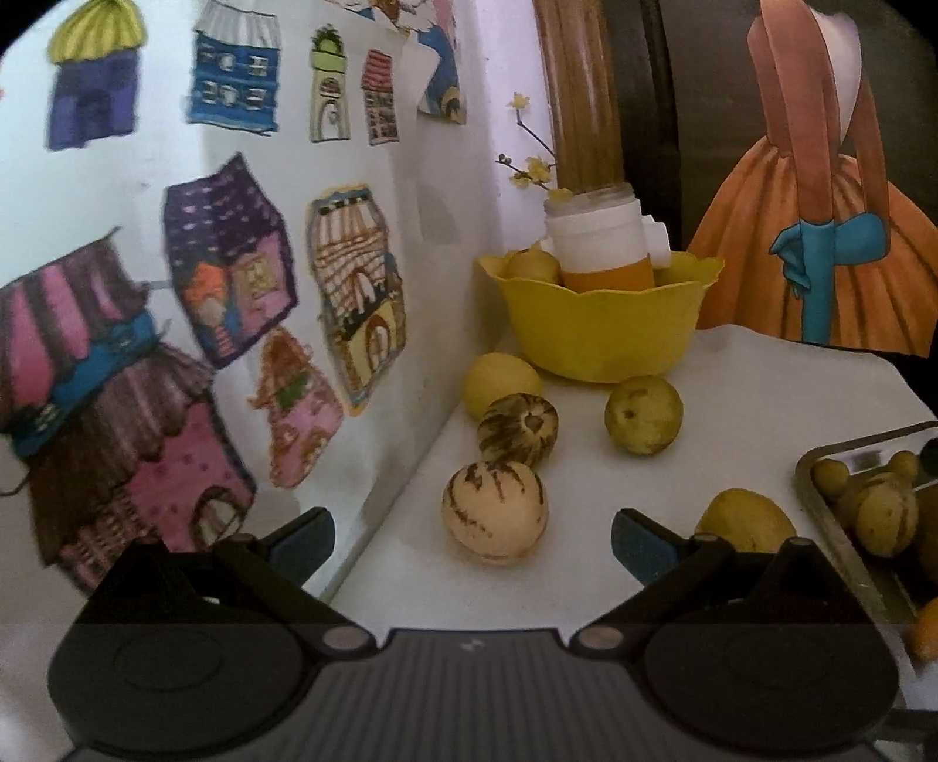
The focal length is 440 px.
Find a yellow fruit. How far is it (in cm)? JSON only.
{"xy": [502, 384], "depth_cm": 29.4}
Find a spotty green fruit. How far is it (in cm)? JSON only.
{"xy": [643, 414], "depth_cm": 25.2}
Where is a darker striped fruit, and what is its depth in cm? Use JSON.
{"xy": [517, 431], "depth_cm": 25.9}
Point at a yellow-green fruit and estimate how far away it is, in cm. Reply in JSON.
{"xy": [748, 519], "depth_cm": 15.0}
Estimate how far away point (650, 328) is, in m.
0.30
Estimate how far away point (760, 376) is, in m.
0.35
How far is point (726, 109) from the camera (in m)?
0.46
